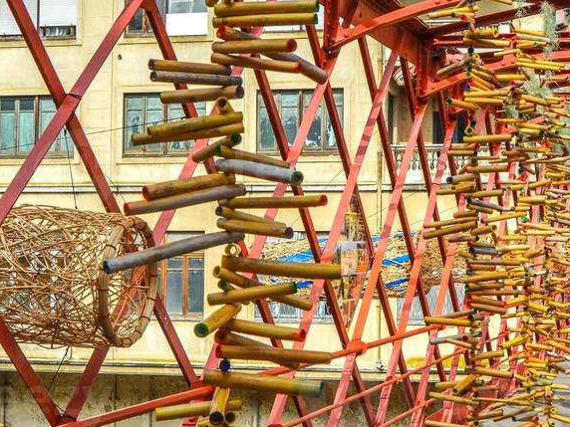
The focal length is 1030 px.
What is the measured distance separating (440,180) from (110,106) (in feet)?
51.2

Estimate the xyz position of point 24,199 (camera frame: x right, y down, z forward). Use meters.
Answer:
(-5.56, -0.31, 23.04)

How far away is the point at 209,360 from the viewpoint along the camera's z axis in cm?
226

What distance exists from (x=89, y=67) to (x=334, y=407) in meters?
2.46

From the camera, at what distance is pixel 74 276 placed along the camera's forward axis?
11.8ft

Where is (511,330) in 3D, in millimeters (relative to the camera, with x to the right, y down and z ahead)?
(1399, 727, 6236)

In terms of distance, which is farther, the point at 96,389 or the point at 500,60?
the point at 96,389

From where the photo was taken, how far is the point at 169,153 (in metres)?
22.2

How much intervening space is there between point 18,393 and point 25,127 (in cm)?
587

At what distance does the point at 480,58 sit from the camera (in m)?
4.83

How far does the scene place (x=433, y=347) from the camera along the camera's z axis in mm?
6590

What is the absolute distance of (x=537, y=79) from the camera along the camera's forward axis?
617cm

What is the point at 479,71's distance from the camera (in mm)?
4603

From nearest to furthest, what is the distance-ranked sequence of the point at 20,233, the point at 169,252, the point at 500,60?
the point at 169,252, the point at 20,233, the point at 500,60

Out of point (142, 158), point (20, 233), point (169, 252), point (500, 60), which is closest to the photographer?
point (169, 252)

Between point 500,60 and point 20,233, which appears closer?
point 20,233

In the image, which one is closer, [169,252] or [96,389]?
[169,252]

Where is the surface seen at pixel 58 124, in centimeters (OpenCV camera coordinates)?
(-82, -33, 391)

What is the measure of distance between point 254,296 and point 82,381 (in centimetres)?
229

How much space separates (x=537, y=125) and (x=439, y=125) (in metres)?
17.7

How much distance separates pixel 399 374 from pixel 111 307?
11.3 feet

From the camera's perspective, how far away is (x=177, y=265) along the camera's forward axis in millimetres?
23782

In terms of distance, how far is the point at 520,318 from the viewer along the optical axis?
5.70m
